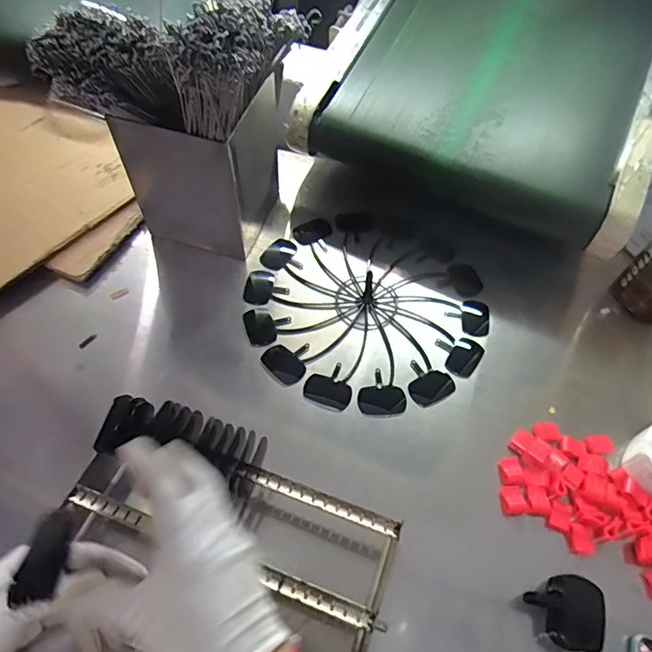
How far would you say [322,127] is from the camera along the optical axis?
0.707m

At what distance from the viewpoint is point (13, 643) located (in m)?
0.342

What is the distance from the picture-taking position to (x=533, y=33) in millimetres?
754

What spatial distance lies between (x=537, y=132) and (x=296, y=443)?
0.535 meters

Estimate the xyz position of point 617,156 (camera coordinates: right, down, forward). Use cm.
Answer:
(39.1, -22.8, 65.1)

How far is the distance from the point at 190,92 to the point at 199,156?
4.48 inches

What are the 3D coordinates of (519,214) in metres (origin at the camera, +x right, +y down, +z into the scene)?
(0.274, -0.157, 0.687)

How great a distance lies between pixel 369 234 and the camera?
2.448ft

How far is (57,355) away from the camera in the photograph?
1.963 ft

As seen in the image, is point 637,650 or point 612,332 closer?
point 637,650

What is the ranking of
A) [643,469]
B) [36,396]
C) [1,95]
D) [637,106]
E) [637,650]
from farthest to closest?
[1,95], [637,106], [36,396], [643,469], [637,650]

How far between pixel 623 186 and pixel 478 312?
0.253m

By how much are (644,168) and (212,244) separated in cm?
59.5

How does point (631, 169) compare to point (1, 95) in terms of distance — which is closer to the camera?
point (631, 169)

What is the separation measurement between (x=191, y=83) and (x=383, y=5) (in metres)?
0.492

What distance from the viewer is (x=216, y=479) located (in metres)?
0.362

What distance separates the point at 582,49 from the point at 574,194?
0.820 feet

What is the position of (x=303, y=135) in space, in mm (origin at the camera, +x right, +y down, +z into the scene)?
(-33, -277, 710)

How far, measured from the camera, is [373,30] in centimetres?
75.9

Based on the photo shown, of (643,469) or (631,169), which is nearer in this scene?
(643,469)

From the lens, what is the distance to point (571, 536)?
19.80 inches

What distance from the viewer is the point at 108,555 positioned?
0.369 metres

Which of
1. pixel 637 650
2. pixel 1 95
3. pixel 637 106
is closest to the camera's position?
pixel 637 650
